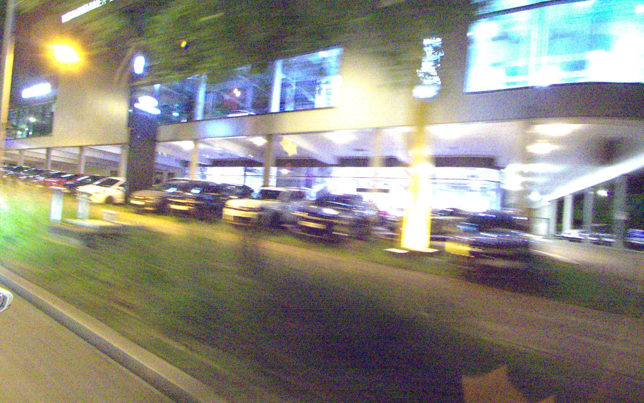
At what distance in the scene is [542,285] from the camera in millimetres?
7101

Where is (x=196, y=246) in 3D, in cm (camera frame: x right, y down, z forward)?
(-178, 48, 465)

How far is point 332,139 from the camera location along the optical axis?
1941 cm

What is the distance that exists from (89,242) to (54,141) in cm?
3075

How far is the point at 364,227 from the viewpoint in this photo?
40.6 feet

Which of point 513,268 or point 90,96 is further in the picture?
point 90,96

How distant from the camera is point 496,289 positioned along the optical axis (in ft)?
22.9

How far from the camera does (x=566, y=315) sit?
5530 millimetres

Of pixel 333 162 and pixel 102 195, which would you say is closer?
pixel 102 195

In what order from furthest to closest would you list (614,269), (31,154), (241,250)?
(31,154)
(614,269)
(241,250)

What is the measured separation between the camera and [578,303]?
6434 millimetres

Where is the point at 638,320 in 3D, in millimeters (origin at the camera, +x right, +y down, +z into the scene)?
(5460, 1831, 5743)

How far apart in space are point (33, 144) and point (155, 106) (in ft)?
72.1

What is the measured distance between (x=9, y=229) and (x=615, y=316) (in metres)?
11.0

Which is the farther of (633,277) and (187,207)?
(187,207)

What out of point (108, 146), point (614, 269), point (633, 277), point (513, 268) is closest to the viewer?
point (513, 268)

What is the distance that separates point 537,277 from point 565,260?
5.70m

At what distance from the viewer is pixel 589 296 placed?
21.7ft

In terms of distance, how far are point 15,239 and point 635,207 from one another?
111 ft

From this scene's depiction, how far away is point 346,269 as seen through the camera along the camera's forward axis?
7.27m

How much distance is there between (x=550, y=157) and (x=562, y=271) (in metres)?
13.4

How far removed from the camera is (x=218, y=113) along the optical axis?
548 centimetres

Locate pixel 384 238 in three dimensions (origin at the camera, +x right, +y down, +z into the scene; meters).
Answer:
(2.54, 1.10, 13.73)
